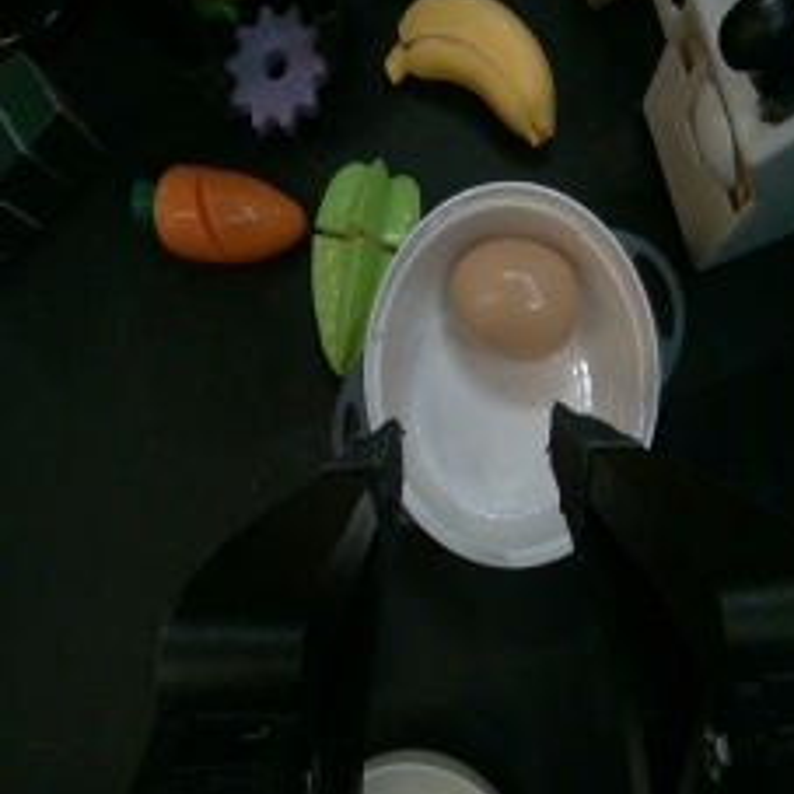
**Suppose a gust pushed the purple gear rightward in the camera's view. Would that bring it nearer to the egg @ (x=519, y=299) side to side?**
yes

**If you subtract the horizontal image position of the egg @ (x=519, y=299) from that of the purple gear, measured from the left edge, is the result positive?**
no

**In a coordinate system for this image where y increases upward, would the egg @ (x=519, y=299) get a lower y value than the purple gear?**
yes

